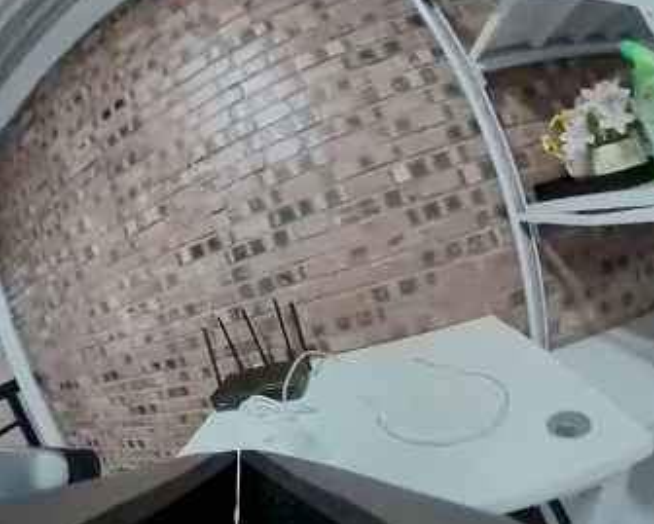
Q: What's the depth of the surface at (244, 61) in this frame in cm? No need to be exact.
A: 83
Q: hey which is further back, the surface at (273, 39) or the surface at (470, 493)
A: surface at (273, 39)
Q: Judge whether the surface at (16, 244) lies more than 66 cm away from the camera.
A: yes
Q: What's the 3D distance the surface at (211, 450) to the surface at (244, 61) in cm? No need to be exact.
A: 108
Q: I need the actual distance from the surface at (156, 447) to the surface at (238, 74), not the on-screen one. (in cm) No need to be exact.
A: 149
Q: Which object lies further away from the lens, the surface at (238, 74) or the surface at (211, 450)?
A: surface at (238, 74)
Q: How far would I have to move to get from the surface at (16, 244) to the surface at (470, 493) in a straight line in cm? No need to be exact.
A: 190
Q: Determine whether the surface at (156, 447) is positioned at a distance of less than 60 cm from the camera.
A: no
